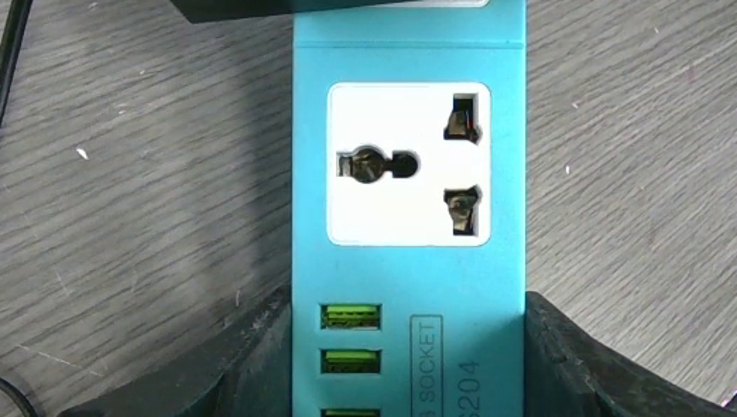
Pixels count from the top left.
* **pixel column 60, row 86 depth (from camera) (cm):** 14.8
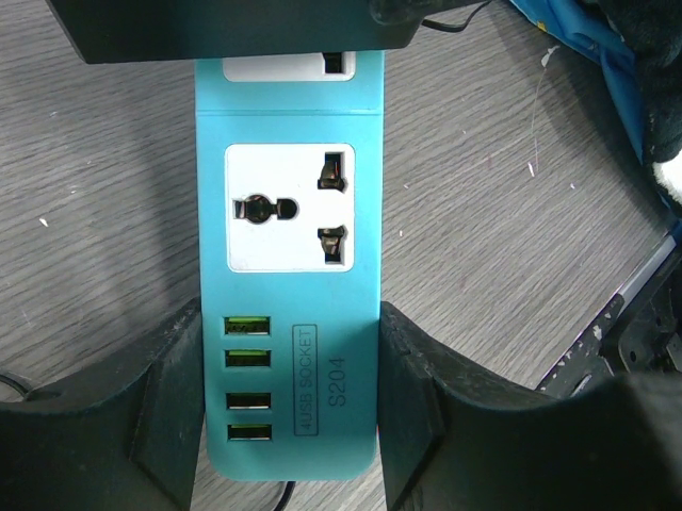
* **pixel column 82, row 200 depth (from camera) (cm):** 14.3
